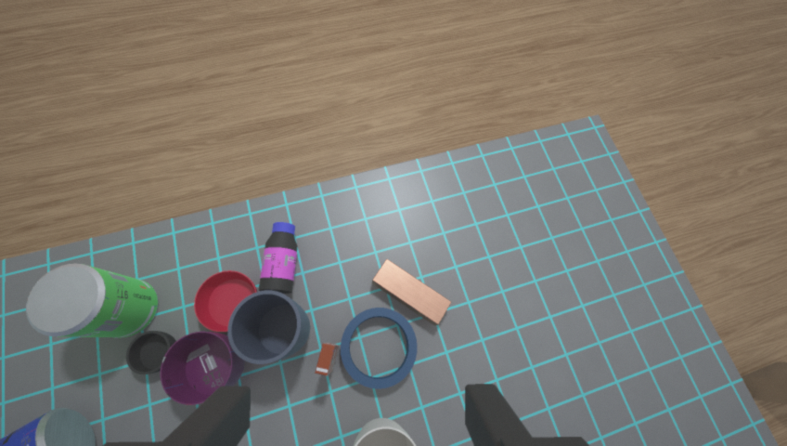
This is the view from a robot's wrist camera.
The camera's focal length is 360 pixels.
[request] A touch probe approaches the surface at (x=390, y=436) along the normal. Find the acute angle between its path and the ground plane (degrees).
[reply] 90 deg
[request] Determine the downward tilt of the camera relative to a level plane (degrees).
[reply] 71 deg
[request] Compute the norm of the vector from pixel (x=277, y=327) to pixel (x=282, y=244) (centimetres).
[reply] 10.9 centimetres
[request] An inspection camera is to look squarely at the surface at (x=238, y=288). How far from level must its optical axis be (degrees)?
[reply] 90 deg
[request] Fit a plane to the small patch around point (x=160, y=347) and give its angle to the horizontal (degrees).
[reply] 0 deg
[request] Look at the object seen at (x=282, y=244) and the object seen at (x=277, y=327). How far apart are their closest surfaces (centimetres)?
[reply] 1.0 centimetres
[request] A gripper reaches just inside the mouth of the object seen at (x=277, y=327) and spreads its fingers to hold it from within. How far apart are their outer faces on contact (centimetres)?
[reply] 6.8 centimetres
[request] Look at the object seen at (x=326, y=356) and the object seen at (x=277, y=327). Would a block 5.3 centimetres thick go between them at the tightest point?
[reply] nope
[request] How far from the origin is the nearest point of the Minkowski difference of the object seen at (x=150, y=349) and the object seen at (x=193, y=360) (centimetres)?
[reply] 1.1 centimetres
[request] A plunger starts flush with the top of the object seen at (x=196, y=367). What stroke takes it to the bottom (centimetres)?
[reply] 5.2 centimetres
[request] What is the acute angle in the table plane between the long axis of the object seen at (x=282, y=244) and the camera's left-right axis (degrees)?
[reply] 88 deg
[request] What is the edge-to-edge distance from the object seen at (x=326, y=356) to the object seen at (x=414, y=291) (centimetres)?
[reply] 9.2 centimetres
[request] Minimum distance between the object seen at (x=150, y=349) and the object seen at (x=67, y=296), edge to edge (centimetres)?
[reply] 0.9 centimetres
